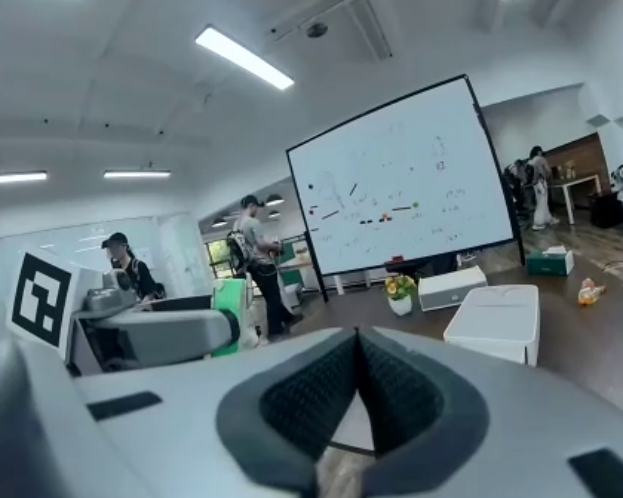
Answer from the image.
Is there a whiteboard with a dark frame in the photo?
Yes, a whiteboard with a dark frame is visible.
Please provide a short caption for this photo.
A gripper's view of a busy workspace
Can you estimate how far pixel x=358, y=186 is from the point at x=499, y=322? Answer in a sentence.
I'd say 0.98 m.
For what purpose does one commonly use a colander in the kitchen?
A colander is commonly used to drain water from foods such as pasta or washed vegetables.
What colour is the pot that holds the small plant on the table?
White
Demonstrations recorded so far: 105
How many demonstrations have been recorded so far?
A total of 105 demonstrations have been recorded so far.
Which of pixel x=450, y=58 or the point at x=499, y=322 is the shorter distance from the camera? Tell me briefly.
The point at x=499, y=322.
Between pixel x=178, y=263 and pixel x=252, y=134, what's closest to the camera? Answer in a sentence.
Pixel x=252, y=134 sits closer.
